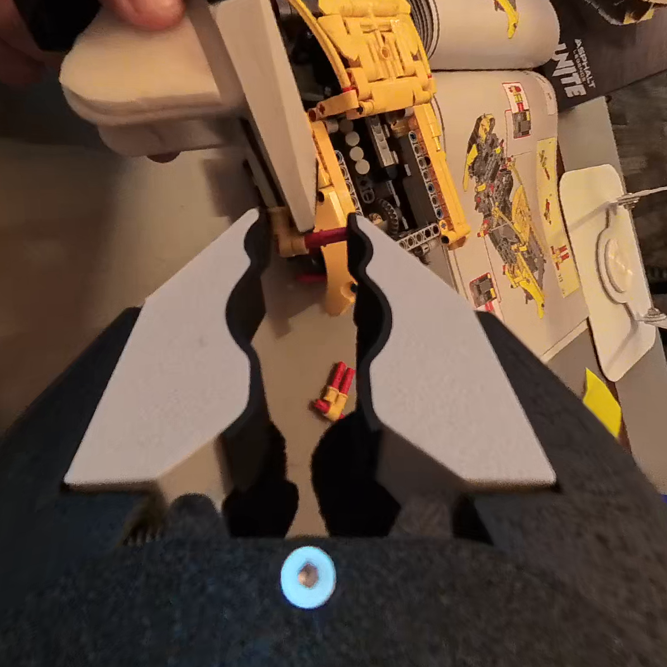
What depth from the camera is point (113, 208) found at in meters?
0.192

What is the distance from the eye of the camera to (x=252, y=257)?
0.364 feet

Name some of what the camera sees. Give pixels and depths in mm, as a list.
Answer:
- yellow lego car (366,79): 200 mm
- red pin (325,237): 138 mm

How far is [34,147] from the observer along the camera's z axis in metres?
0.172

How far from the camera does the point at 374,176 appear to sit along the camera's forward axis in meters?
0.245

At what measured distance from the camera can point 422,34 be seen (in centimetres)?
28.0

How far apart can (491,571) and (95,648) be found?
0.042m

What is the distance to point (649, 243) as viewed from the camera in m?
2.452

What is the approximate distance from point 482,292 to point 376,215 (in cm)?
13.9

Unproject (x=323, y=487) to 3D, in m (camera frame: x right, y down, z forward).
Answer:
(-0.006, 0.080, 0.263)

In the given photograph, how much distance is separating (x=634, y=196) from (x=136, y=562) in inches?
23.15

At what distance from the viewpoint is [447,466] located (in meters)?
0.069

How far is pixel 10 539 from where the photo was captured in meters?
0.060

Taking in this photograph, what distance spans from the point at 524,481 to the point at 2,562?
0.068 m

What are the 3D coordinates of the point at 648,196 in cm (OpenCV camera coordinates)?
(179.6, -81.8, 254.4)
